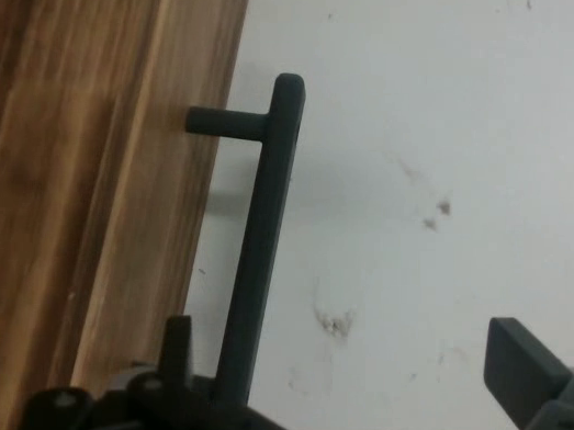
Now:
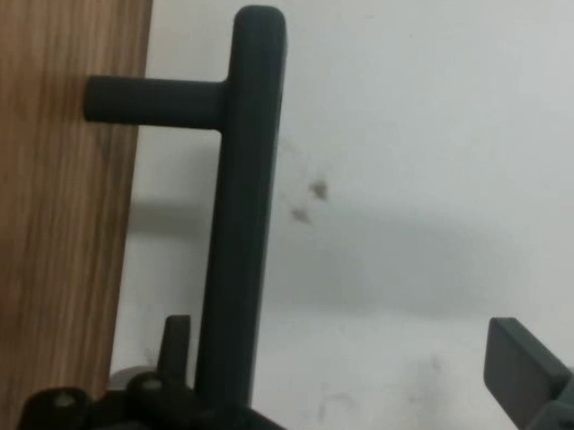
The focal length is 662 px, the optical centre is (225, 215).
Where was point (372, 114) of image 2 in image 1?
[484, 159]
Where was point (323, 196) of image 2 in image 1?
[447, 212]
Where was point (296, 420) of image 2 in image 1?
[419, 363]
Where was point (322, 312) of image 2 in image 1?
[441, 290]
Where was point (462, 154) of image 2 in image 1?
[547, 190]
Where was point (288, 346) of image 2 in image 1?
[415, 311]
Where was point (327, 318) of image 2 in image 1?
[445, 295]
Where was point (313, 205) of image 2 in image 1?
[439, 218]
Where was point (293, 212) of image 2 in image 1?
[424, 221]
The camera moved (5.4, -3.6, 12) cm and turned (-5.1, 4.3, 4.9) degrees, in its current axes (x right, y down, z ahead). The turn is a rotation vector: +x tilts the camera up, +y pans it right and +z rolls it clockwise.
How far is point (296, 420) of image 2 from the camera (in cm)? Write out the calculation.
Match in image 1: (419, 363)
Lens distortion: small
Without the rotation = (419, 363) rotated by (5.1, -4.3, -4.9) degrees = (373, 286)
Parallax in y = 286 - 420 = -134 px
Pixels from centre = 286 - 215 = 71 px
Depth = (focal length * move down - pixels from centre * move ahead) / parallax = (662 * (-3.6) - 71 * 12) / (-134) = (-2383.2 - 852) / (-134) = -3235.2 / (-134) = 24.1 cm
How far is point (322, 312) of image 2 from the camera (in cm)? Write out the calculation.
Match in image 1: (441, 290)
Lens distortion: small
Without the rotation = (441, 290) rotated by (5.1, -4.3, -4.9) degrees = (389, 214)
Parallax in y = 214 - 312 = -98 px
Pixels from centre = 214 - 215 = -1 px
Depth = (focal length * move down - pixels from centre * move ahead) / parallax = (662 * (-3.6) - (-1) * 12) / (-98) = (-2383.2 - (-12)) / (-98) = -2371.2 / (-98) = 24.2 cm
